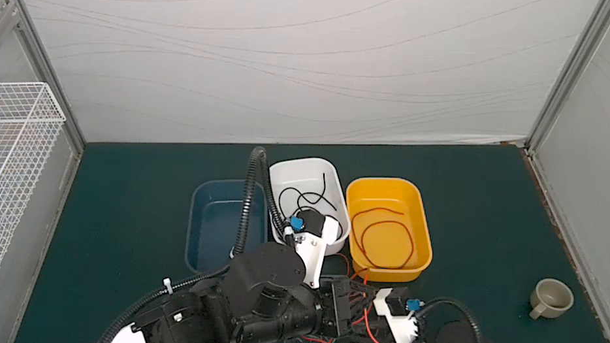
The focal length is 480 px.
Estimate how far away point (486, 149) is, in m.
1.262
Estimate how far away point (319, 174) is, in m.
1.135
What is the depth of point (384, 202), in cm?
111.9
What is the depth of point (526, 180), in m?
1.186
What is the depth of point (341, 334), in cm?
52.6
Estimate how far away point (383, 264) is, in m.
1.012
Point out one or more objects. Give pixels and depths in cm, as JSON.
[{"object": "red cable in yellow bin", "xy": [360, 239], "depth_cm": 105.0}, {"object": "beige mug", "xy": [550, 298], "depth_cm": 95.5}]
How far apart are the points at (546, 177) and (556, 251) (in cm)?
27.1
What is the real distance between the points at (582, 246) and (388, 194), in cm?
47.0
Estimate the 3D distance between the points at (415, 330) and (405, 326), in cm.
1.7
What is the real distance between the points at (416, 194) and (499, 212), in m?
0.218
